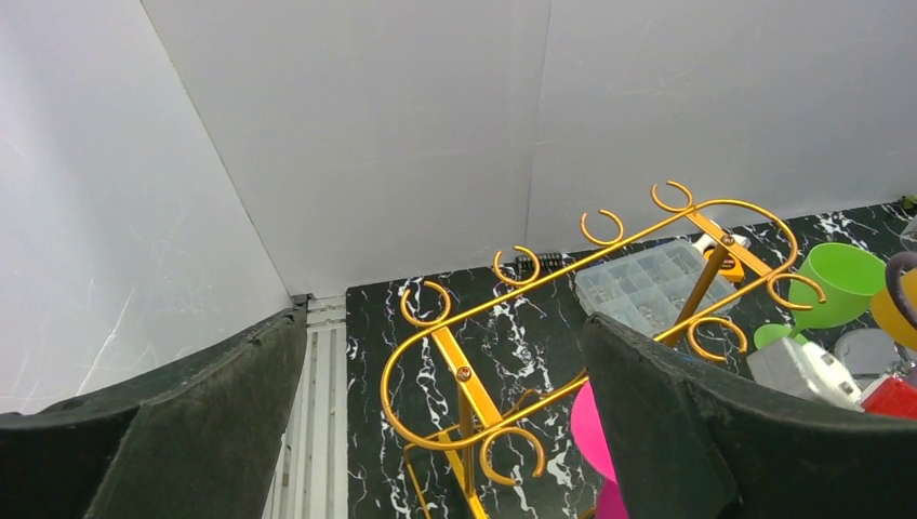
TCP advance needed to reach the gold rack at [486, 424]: 2 centimetres
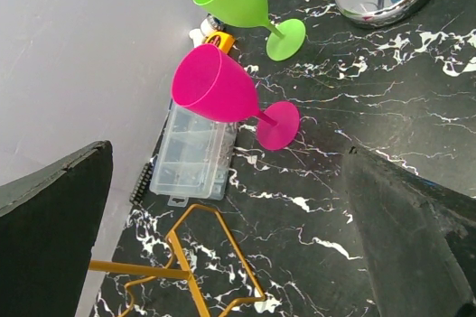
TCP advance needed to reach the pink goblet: 21 centimetres
